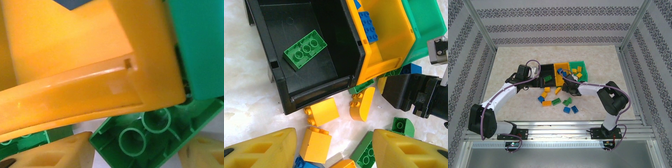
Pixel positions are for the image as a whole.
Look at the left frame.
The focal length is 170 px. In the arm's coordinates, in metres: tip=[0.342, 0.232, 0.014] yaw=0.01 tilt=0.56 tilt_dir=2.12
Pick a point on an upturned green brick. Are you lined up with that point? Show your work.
Upturned green brick: pixel (128, 143)
Where the gripper would land: (138, 140)
Error right in the image ≈ -0.003 m
Error up in the image ≈ 0.001 m
Image right, in the arm's axes = (cos(yaw), sin(yaw)) = (cos(0.01), sin(0.01)) = (1.000, 0.010)
Image up, in the arm's axes = (-sin(yaw), cos(yaw)) = (-0.010, 1.000)
Move = error right × image right + error up × image up = -0.003 × (1.000, 0.010) + 0.001 × (-0.010, 1.000) = (-0.003, 0.001) m
Goal = tip + move = (0.342, 0.232) + (-0.003, 0.001) = (0.339, 0.233) m
Length of the move = √((-0.003)² + 0.001²) = 0.003 m
Lined up (within 0.02 m)? 0.003 < 0.02, so yes
